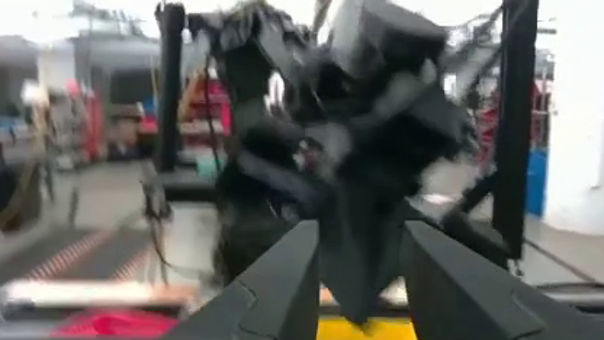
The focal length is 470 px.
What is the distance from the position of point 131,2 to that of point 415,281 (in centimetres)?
483.5

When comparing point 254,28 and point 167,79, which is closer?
point 254,28

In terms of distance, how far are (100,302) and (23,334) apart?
0.110m

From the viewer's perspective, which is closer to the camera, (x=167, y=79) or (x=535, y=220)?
(x=167, y=79)

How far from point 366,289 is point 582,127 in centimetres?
396.5

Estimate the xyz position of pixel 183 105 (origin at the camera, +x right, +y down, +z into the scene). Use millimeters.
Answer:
(-269, -148, 1079)

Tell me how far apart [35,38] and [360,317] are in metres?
5.027

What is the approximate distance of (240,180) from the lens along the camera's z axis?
11.48 inches

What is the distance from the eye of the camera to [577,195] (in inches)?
144.36

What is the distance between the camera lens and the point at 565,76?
11.770 ft

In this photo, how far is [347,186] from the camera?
11.24 inches

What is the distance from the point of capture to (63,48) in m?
4.537

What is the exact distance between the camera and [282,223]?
0.954ft

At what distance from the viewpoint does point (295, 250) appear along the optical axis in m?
0.088

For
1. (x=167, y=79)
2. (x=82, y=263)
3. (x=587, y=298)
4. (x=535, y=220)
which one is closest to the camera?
(x=587, y=298)

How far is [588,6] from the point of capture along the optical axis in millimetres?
3443

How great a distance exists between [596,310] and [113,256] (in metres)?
2.998

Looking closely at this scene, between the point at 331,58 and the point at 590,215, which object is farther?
the point at 590,215

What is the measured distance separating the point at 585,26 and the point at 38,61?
4754 millimetres

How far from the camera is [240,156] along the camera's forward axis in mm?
283

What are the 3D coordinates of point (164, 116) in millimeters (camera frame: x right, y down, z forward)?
(-308, -120, 1067)

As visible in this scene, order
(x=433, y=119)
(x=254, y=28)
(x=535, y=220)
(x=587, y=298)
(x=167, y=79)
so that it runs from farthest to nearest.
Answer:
(x=535, y=220), (x=167, y=79), (x=587, y=298), (x=254, y=28), (x=433, y=119)

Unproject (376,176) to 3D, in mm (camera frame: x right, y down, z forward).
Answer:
(46, 4, 287)
